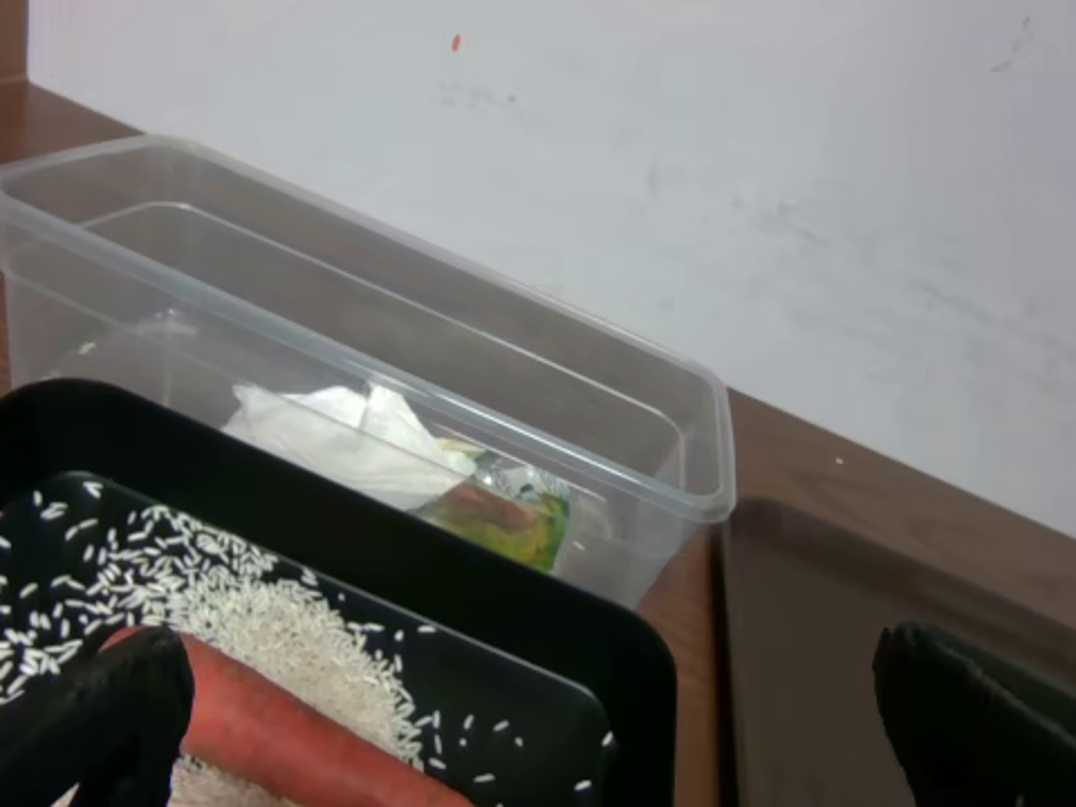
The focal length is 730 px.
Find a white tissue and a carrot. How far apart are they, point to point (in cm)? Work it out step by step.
White tissue: at (355, 436), depth ≈ 30.5 cm
Carrot: at (258, 736), depth ≈ 21.2 cm
Gap in the image plane ≈ 8.4 cm
Depth gap = 30.5 − 21.2 = 9.3 cm
Distance = √(gap in the image plane² + depth gap²) = √(8.4² + 9.3²) = 12.5 cm
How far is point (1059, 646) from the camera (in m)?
0.463
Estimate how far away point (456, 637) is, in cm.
30.2
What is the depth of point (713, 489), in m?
0.296
